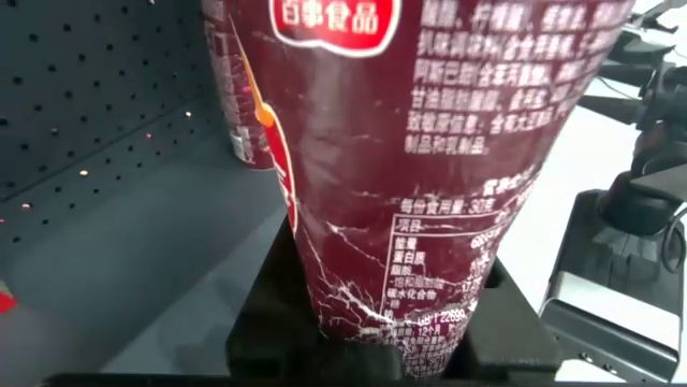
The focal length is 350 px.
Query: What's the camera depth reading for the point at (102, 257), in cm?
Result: 33 centimetres
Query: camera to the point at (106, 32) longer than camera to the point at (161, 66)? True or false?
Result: False
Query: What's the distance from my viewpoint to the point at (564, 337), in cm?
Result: 40 centimetres
